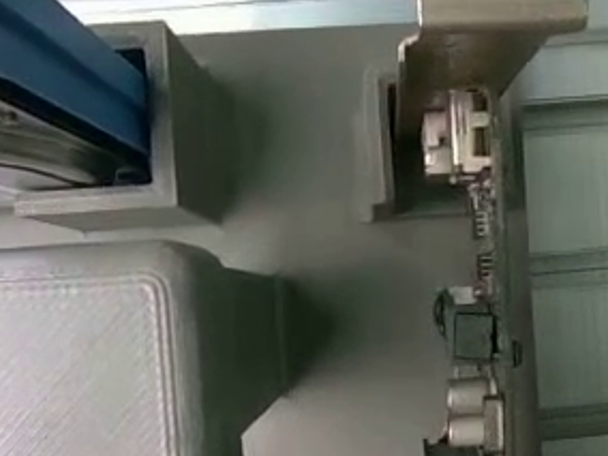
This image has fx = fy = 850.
- sensor-to-point at <206, 18> distance (mm): 227
- less depth (the silver bracket @ <467, 22> vs the point at <219, 50>): silver bracket @ <467, 22>
- camera-to-gpu @ <487, 429> distance (mm): 137
- the point at <114, 125> observed depth (mm): 163
- the point at <591, 150> distance to camera (mm): 214
- proximity winner the point at <150, 281> vs the point at <305, 163>: point at <150, 281>
- depth to the point at <223, 388> (mm): 82
